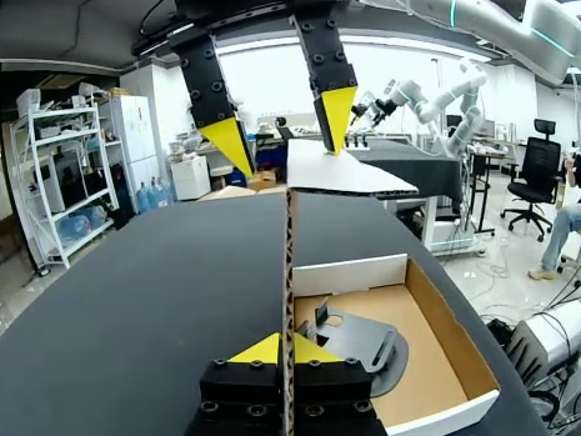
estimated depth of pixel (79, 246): 2.36 m.
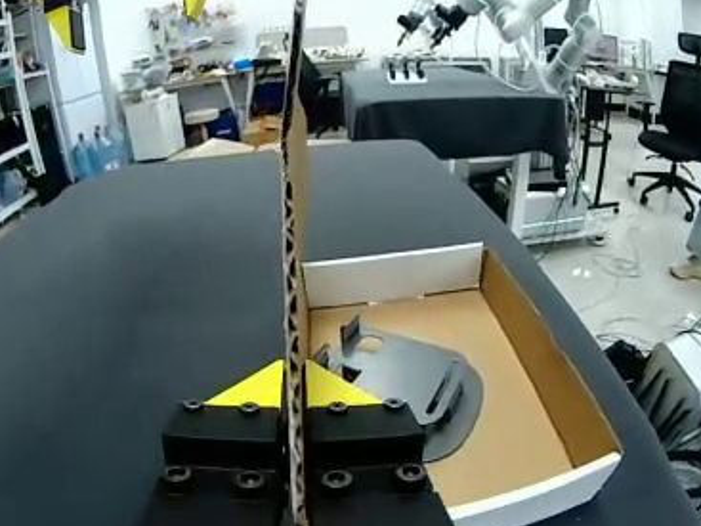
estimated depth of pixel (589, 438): 0.16 m.
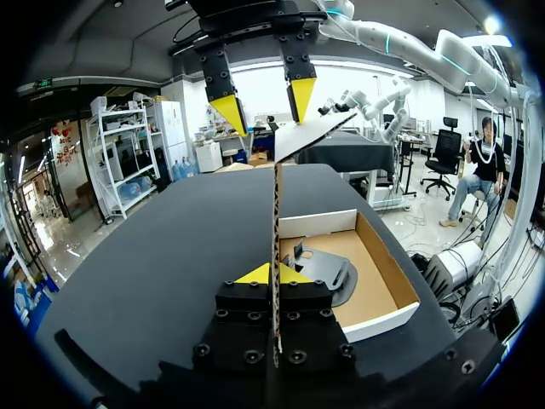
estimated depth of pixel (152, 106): 2.95 m.
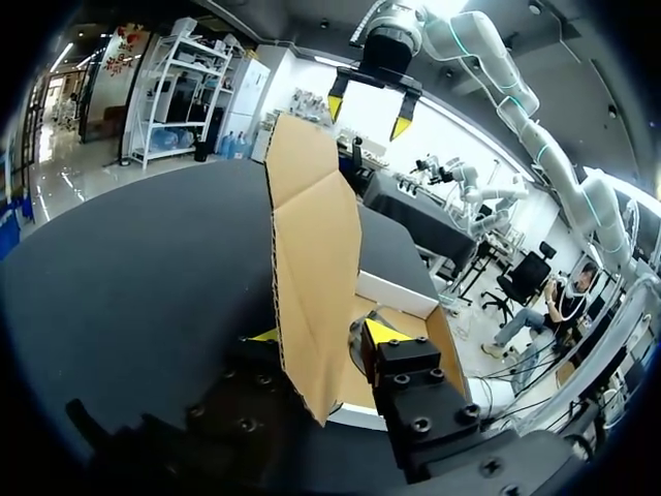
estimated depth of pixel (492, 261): 4.79 m.
